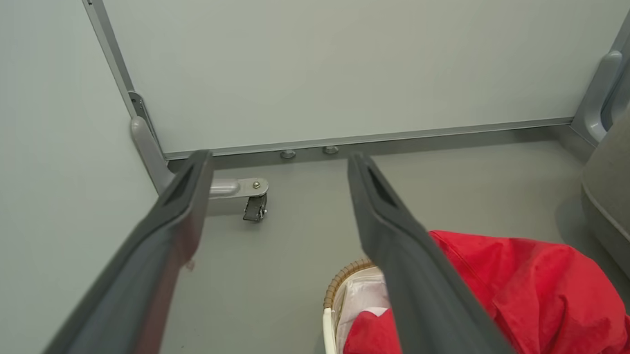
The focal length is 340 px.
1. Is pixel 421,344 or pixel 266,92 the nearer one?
Pixel 421,344
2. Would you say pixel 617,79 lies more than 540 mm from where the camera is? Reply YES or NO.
YES
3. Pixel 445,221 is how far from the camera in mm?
Approximately 690 mm
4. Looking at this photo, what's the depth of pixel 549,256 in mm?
Approximately 389 mm
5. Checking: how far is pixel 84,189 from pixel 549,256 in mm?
Approximately 526 mm
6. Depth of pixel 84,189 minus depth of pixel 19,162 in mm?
Approximately 103 mm
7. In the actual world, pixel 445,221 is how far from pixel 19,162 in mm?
Approximately 671 mm
